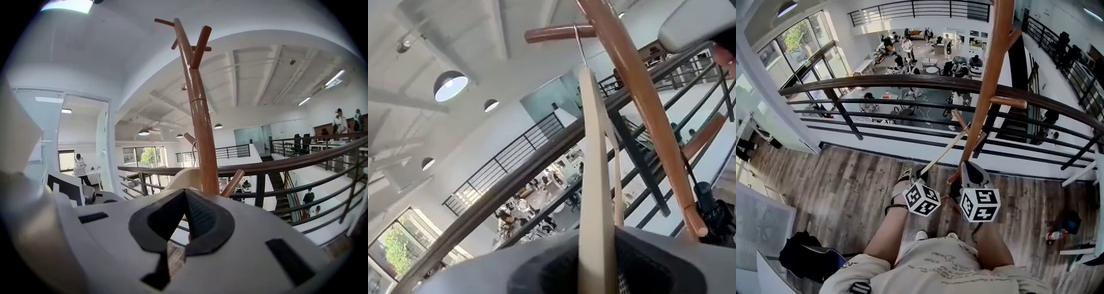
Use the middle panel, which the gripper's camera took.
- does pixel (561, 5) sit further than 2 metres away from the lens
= Yes
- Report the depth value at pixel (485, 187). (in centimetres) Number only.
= 602.5
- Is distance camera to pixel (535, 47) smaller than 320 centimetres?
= No
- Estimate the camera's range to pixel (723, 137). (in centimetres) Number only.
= 87.6
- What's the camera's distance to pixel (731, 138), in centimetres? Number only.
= 81.5
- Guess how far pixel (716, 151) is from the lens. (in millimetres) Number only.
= 873
